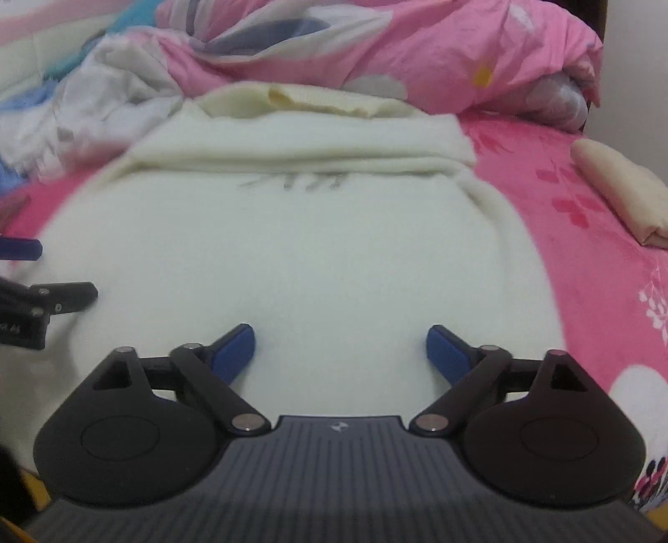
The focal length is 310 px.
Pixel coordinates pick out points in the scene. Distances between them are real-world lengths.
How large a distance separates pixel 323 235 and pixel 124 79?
466 millimetres

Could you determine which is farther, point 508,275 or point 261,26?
point 261,26

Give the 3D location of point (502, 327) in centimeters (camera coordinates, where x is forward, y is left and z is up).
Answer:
(15.2, -8.9, -3.6)

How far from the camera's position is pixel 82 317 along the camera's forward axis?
0.15 m

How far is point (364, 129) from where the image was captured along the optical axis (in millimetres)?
334

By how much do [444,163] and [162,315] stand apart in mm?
274

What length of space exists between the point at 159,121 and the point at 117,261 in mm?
311

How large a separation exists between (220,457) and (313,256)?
6.02 inches

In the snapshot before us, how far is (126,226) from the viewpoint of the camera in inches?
8.65

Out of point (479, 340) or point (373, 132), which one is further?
point (373, 132)

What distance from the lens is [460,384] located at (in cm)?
7.2

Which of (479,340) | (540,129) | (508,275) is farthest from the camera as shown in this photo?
(540,129)

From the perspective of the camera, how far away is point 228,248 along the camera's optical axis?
0.650 ft

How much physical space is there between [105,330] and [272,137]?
0.25 meters

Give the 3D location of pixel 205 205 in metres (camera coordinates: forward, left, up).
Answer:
(0.241, 0.113, 0.047)

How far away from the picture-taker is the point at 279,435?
5.3 cm

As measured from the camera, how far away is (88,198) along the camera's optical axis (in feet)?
0.84

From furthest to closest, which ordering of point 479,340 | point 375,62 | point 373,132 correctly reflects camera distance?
point 375,62
point 373,132
point 479,340

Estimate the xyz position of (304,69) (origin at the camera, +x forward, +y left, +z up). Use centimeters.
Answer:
(38.8, 5.3, 27.8)

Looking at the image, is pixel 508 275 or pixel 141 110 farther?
pixel 141 110

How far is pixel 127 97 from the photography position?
372 millimetres

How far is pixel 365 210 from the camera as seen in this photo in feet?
0.76

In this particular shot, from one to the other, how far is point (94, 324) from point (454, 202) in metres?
0.28
